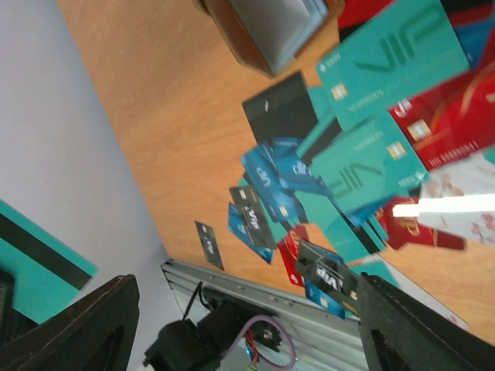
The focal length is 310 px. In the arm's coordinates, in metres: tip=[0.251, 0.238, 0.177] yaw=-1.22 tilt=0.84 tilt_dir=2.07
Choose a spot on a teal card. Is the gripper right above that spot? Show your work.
Teal card: pixel (406, 50)
Spot straight below the gripper: (438, 147)
Gap right in the picture ≈ -0.033 m
Gap up in the picture ≈ 0.052 m
Picture right, in the arm's axes = (cos(yaw), sin(yaw)) = (cos(-1.22), sin(-1.22)) = (0.344, -0.939)
Picture up, in the arm's axes = (-sin(yaw), cos(yaw)) = (0.939, 0.344)
Move = gap right × picture right + gap up × picture up = -0.033 × (0.344, -0.939) + 0.052 × (0.939, 0.344) = (0.037, 0.049) m
Goal = tip + move = (0.251, 0.238) + (0.037, 0.049) = (0.288, 0.287) m
Distance to move = √(0.037² + 0.049²) = 0.061 m
Lined up (within 0.02 m)? 0.061 ≥ 0.02, so no
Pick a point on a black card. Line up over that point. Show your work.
Black card: pixel (205, 231)
Spot straight below the gripper: (438, 147)
Gap right in the picture ≈ -0.285 m
Gap up in the picture ≈ -0.256 m
Picture right, in the arm's axes = (cos(yaw), sin(yaw)) = (cos(-1.22), sin(-1.22)) = (0.344, -0.939)
Picture up, in the arm's axes = (-sin(yaw), cos(yaw)) = (0.939, 0.344)
Move = gap right × picture right + gap up × picture up = -0.285 × (0.344, -0.939) + (-0.256) × (0.939, 0.344) = (-0.338, 0.180) m
Goal = tip + move = (0.251, 0.238) + (-0.338, 0.180) = (-0.087, 0.418) m
Distance to move = √((-0.338)² + 0.180²) = 0.383 m
Lined up to begin with (within 0.02 m)? 0.383 ≥ 0.02, so no
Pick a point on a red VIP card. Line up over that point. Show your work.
Red VIP card: pixel (289, 245)
Spot straight below the gripper: (438, 147)
Gap right in the picture ≈ -0.112 m
Gap up in the picture ≈ -0.166 m
Picture right, in the arm's axes = (cos(yaw), sin(yaw)) = (cos(-1.22), sin(-1.22)) = (0.344, -0.939)
Picture up, in the arm's axes = (-sin(yaw), cos(yaw)) = (0.939, 0.344)
Move = gap right × picture right + gap up × picture up = -0.112 × (0.344, -0.939) + (-0.166) × (0.939, 0.344) = (-0.194, 0.048) m
Goal = tip + move = (0.251, 0.238) + (-0.194, 0.048) = (0.057, 0.286) m
Distance to move = √((-0.194)² + 0.048²) = 0.200 m
Lined up to begin with (within 0.02 m)? 0.200 ≥ 0.02, so no
